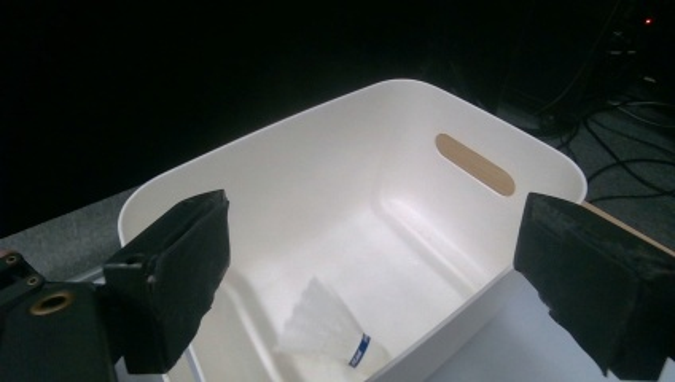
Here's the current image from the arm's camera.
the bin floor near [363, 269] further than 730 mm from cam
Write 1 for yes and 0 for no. 0
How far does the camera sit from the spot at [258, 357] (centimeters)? Its depth is about 28 cm.
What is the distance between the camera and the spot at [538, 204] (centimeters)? The camera is 8 cm from the spot at [538, 204].
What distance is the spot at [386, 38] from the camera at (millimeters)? That's 1312 mm.
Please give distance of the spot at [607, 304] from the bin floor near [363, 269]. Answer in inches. I'd say 11 in.
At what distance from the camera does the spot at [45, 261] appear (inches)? Maybe 43 in.
